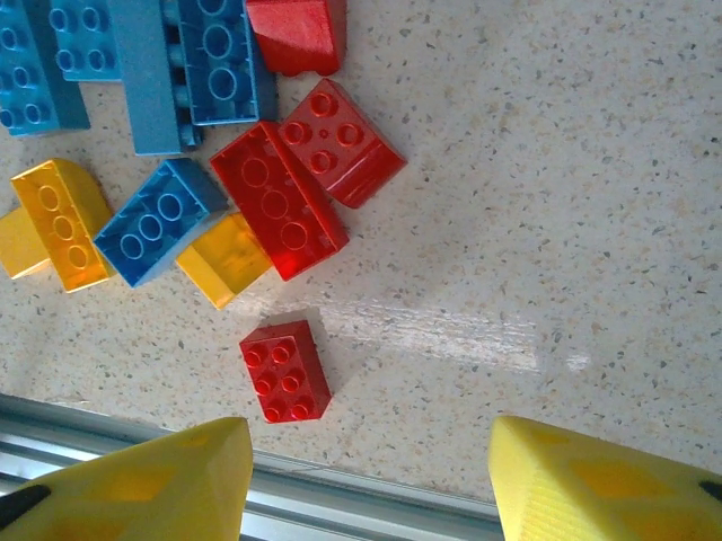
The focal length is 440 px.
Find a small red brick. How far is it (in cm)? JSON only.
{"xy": [284, 370], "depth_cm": 22.2}
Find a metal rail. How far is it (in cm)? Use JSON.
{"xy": [340, 508], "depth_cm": 26.8}
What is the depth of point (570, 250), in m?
0.19
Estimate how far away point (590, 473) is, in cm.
6.9
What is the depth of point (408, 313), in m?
0.22
